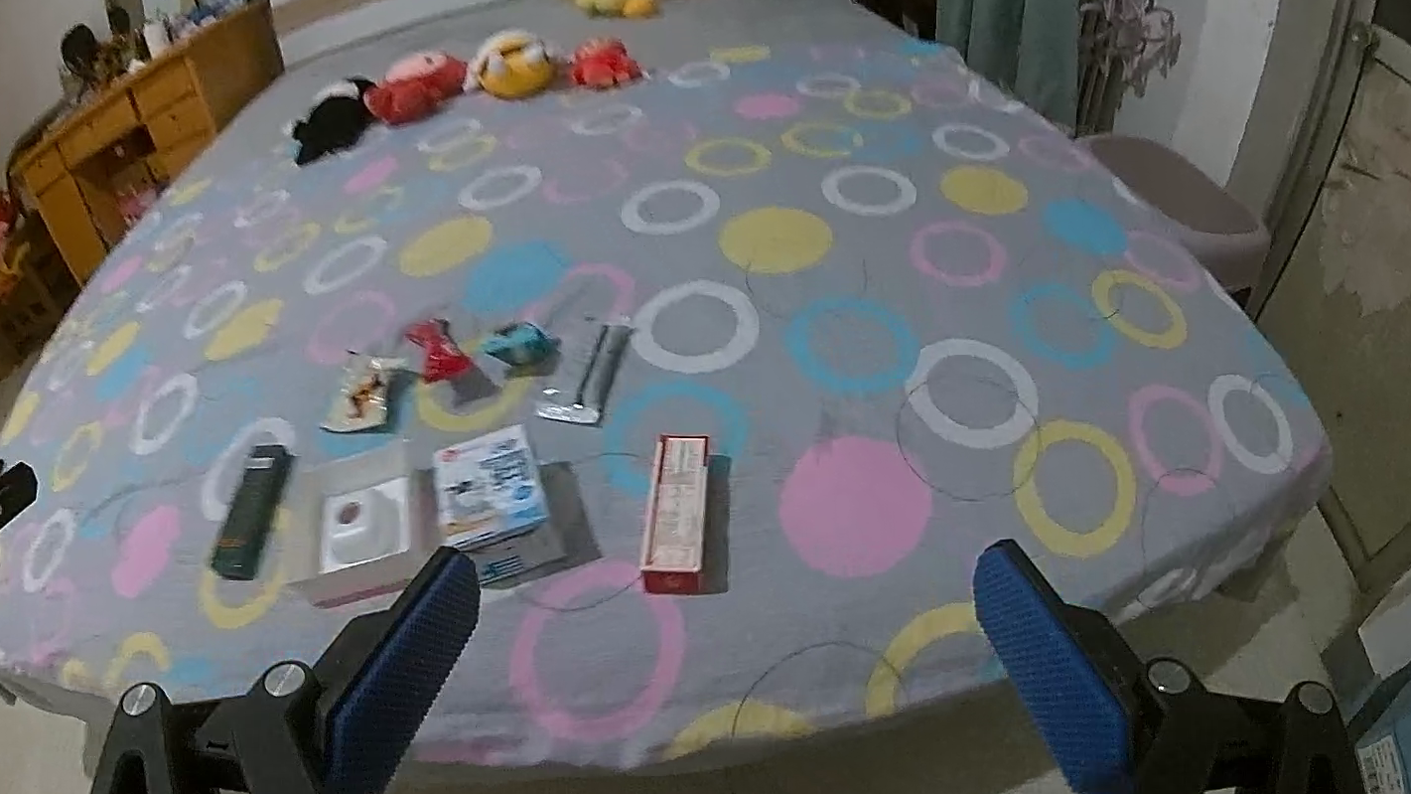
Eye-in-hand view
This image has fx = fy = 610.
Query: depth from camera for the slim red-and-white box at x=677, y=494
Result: 0.351 meters
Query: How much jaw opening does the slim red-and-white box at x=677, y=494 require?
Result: 0.035 meters
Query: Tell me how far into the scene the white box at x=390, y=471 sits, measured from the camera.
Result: 0.368 meters
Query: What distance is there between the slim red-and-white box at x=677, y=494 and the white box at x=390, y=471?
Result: 0.201 meters
